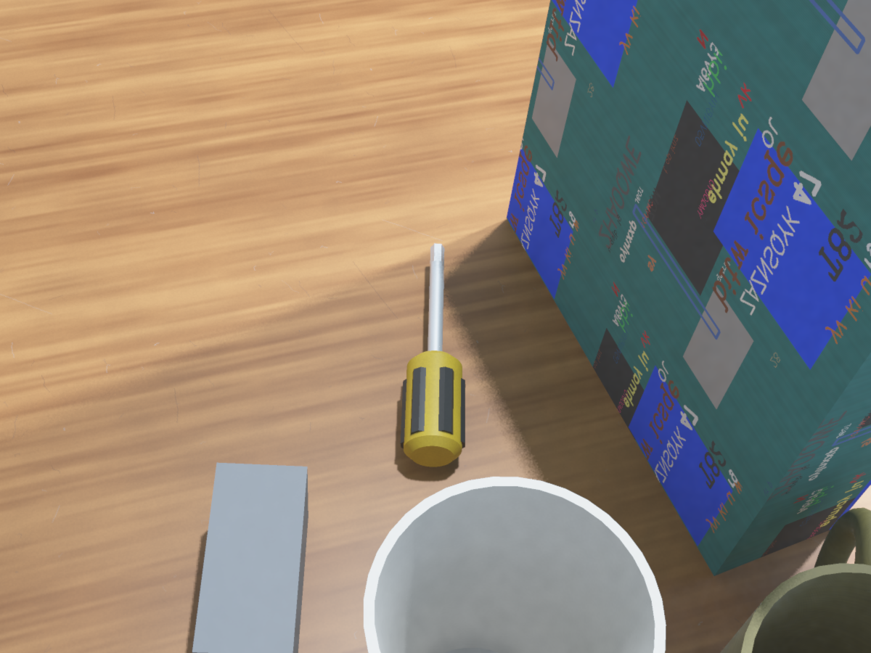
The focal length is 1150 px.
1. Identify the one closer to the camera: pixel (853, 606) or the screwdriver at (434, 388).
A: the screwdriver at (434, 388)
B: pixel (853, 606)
B
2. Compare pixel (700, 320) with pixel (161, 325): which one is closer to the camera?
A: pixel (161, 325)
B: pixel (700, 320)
B
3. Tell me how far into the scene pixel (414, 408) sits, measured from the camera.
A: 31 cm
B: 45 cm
B
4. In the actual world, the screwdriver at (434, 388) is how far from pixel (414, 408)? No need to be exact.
1 cm
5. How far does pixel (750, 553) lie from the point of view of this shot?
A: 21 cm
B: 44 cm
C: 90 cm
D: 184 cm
B
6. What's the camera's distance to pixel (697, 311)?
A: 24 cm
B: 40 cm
B
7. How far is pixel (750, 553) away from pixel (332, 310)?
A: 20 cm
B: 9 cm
A
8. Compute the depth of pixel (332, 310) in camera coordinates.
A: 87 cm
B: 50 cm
B
